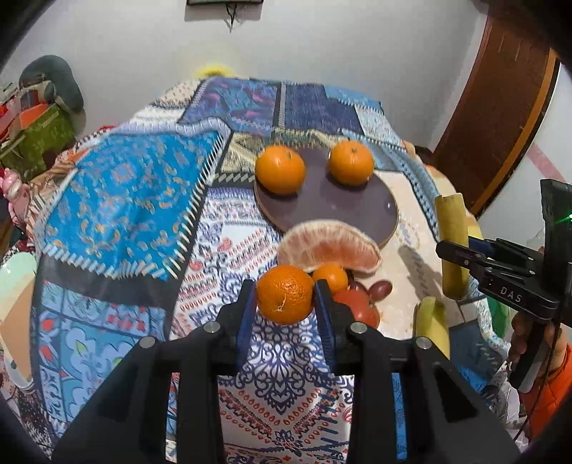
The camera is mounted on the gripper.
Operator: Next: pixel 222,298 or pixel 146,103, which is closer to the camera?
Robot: The closer one is pixel 222,298.
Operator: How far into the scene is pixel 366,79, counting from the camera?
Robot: That's 119.4 cm.
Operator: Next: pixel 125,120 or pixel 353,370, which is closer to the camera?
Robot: pixel 353,370
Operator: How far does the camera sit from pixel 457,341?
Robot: 17.7 cm.
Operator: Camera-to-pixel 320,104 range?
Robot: Its depth is about 49.5 cm.
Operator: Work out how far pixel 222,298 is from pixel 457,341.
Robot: It comes to 27.1 cm.
